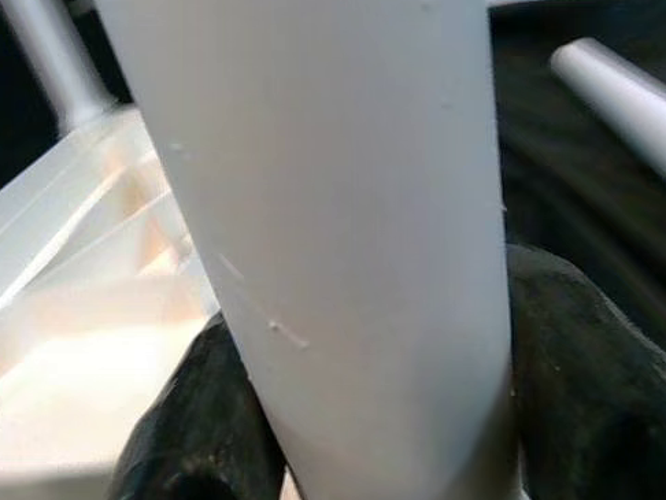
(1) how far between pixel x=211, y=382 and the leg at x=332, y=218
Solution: 0.03 m
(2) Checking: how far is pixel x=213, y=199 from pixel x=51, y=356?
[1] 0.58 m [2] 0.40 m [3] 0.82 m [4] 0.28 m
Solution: 4
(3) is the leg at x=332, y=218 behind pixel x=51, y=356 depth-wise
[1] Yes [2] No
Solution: 2
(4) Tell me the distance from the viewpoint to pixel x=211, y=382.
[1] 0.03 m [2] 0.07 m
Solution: 2
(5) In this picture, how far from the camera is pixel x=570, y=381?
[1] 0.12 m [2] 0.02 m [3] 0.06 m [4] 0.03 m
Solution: 3
